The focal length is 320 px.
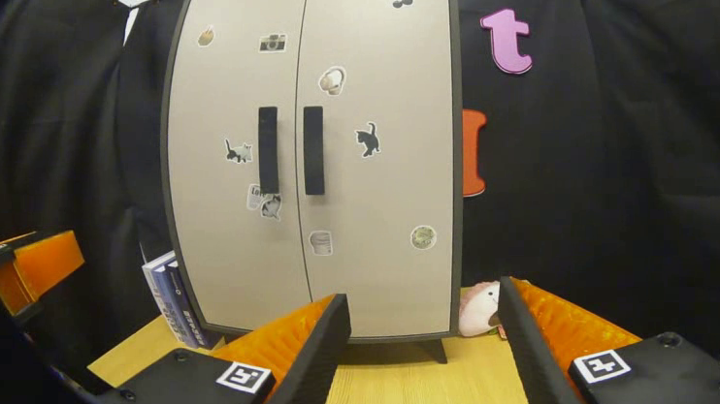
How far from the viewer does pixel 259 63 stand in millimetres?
487

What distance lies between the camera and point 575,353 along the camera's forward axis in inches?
3.08

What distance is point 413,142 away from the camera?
0.500 m

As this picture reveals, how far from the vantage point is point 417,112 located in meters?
0.487

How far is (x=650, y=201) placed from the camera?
2.259 ft

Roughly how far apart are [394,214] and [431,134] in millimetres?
168

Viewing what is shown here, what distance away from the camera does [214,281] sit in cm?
58.9

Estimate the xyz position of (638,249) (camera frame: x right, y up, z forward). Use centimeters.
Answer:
(93.9, -23.6, 74.9)

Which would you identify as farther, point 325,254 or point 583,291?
point 583,291

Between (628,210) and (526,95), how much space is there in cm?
60.9

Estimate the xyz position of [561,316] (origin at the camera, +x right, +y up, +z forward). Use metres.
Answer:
(0.081, -0.059, 0.103)

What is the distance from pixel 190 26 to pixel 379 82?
1.420 ft

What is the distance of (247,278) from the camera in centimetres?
59.4

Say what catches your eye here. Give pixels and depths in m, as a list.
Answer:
- beige double-door shoe cabinet (312, 126): 0.471 m
- pink plush toy (480, 309): 0.743 m

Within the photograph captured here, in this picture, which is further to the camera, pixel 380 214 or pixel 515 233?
pixel 515 233

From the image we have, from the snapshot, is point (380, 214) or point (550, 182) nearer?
point (380, 214)

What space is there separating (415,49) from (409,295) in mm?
512

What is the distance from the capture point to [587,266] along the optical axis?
0.964m
